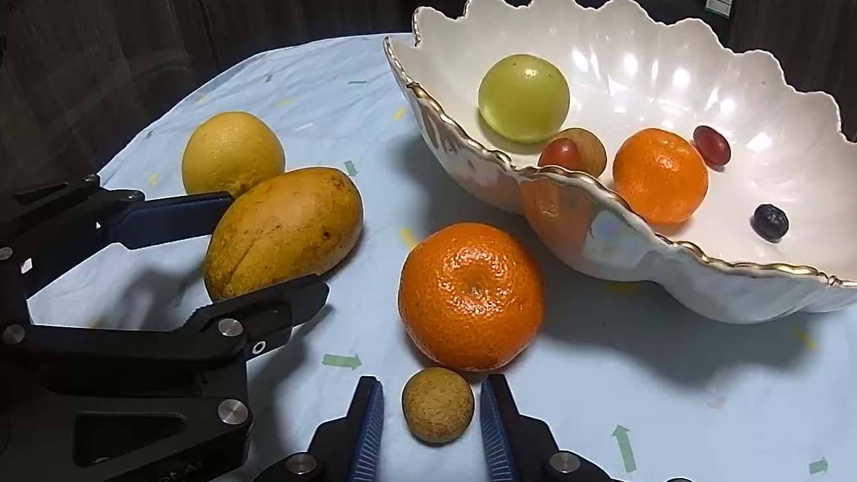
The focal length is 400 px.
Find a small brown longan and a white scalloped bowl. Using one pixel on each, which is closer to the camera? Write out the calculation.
Small brown longan: at (438, 405), depth: about 10.9 cm
White scalloped bowl: at (719, 277), depth: about 8.3 cm
Depths: 8.3 < 10.9
Closer to the camera: white scalloped bowl
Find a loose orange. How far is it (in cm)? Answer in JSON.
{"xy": [471, 296], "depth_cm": 11.4}
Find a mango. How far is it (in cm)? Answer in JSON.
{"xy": [285, 231], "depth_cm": 14.0}
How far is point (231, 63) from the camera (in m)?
0.420
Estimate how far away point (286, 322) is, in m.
0.119
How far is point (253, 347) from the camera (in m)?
0.107
